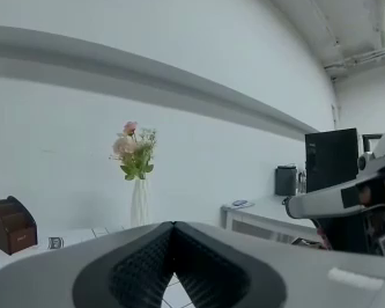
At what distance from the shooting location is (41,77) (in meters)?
0.532

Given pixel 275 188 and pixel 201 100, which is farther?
pixel 275 188

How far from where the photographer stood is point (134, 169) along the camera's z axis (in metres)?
0.538

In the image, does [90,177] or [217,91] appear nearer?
[90,177]

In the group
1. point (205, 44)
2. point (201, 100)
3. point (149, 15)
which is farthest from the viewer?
point (201, 100)

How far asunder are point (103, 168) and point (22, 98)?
460 mm

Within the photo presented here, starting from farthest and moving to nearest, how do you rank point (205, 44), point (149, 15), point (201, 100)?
point (201, 100), point (205, 44), point (149, 15)

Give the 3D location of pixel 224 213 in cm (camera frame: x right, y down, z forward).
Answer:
(22.0, 40.2, 115.8)

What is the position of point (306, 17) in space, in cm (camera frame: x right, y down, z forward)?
(166.9, -187.5, 185.8)

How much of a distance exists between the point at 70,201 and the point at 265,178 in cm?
141.3

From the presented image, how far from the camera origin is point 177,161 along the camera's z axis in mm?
939

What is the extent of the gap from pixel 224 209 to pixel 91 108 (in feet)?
3.200

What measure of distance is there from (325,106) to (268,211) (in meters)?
2.522

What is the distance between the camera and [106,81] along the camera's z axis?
0.709 metres

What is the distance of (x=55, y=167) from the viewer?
58.7 centimetres

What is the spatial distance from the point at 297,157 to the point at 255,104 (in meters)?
1.103

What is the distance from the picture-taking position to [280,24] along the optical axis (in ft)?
5.447

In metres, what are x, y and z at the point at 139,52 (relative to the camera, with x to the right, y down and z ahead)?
(-0.221, -0.429, 0.646)

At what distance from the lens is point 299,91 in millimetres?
1732

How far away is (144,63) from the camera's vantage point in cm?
71.1

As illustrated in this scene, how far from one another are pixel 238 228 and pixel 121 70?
3.932 ft

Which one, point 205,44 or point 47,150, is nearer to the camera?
point 47,150

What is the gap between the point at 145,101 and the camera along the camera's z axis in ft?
2.718
